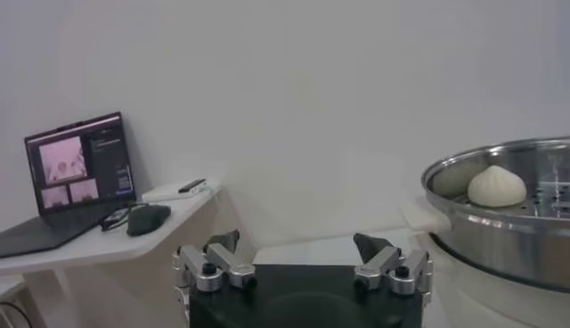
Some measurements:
- Tell me the distance between the camera and pixel (101, 252). Reply in plain English.
- The image puts pixel (101, 252) at a depth of 19.6 inches.
- Do you think pixel (466, 77) or pixel (31, 301) is closer to the camera? Reply in plain English.
- Of pixel (31, 301) and pixel (466, 77), the one nearer the lens is pixel (466, 77).
- Next: pixel (168, 241) or pixel (450, 208), which is closer to the camera? Reply in plain English.
- For pixel (168, 241) versus pixel (450, 208), closer to the camera is pixel (450, 208).
- What's the camera's distance to pixel (85, 84)? Reply in plain English.
- The z-distance from the camera to pixel (85, 84) is 32.2 inches.
- From this vantage point, how far off is pixel (219, 122)? Reply in plain English.
- The z-distance from the camera to pixel (219, 122) is 30.2 inches.
- How much distance lies between pixel (219, 122) and pixel (31, 301), point to point? Reply in plain English.
- Going straight from pixel (219, 122) to pixel (31, 301) covers 36.8 inches.
